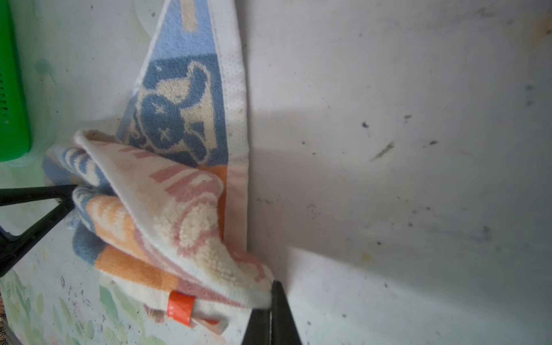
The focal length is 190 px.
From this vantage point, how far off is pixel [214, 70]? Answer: 11.7 cm
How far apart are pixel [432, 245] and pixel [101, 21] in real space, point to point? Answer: 27.6 cm
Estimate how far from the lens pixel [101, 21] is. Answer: 16.4 cm
